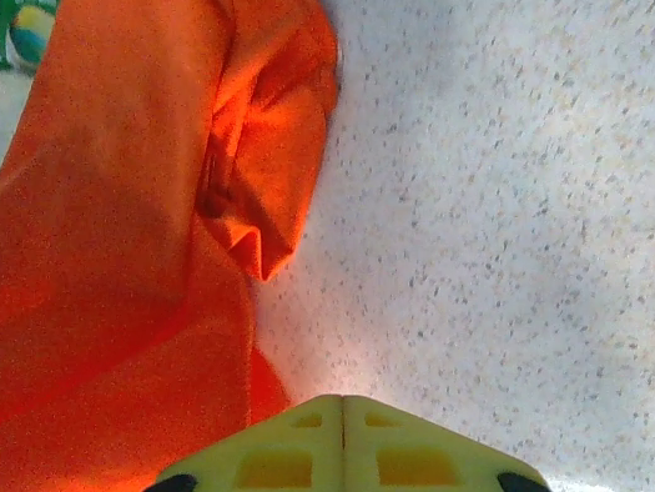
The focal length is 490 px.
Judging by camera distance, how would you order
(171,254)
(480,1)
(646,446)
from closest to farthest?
(646,446)
(480,1)
(171,254)

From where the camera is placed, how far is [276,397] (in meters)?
0.339

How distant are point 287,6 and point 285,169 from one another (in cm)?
10.6

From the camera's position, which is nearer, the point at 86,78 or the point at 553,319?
the point at 553,319

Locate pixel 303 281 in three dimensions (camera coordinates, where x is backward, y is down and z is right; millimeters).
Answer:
(-338, 24, -16)

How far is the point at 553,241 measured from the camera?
263 mm

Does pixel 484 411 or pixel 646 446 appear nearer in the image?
pixel 646 446

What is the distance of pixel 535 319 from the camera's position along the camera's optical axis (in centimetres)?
26.8

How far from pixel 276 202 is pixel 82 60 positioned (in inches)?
6.13

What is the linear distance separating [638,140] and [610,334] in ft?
0.329

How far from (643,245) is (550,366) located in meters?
0.080

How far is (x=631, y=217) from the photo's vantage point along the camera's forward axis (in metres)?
0.244

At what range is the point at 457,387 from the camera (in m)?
0.291

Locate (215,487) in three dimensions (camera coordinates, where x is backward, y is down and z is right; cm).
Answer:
(-6.2, 3.0, -1.4)

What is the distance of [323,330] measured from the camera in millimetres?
332

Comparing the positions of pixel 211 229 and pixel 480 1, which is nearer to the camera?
pixel 480 1

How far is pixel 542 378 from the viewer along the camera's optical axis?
0.879 ft

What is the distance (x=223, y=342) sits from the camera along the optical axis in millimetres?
292

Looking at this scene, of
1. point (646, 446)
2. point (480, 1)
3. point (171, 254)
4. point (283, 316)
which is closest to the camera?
point (646, 446)

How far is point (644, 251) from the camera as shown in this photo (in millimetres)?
242

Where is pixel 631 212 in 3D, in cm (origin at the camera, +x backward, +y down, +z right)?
(-24.4, -1.7, 15.6)

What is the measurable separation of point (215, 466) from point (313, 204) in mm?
272

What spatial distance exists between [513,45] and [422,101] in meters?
0.058
